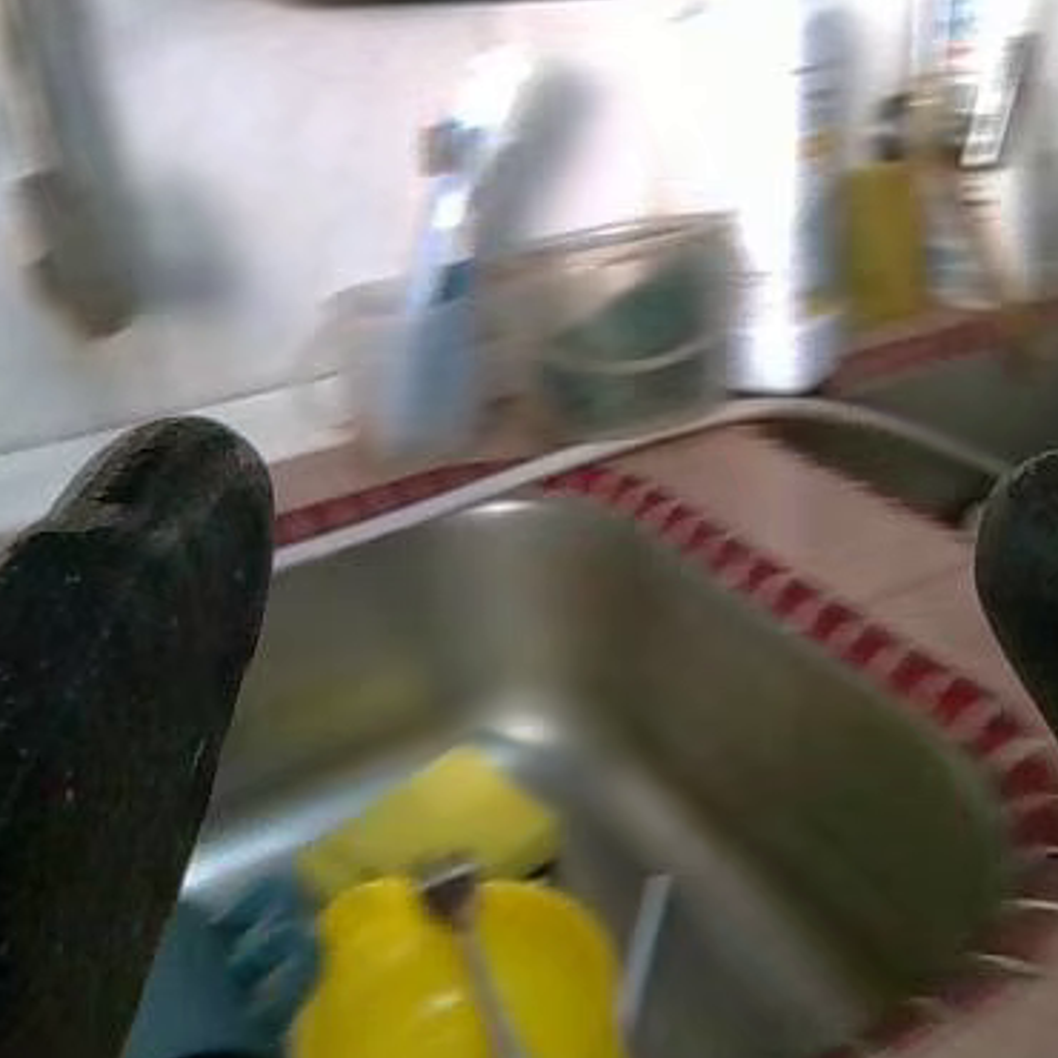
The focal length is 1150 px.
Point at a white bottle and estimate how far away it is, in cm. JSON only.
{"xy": [767, 47], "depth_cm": 54.3}
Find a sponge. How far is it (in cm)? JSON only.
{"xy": [458, 807], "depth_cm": 51.4}
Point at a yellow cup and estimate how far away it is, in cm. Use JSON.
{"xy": [387, 1022], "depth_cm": 38.1}
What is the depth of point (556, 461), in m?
0.534
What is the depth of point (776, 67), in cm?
54.4
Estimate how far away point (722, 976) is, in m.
0.440
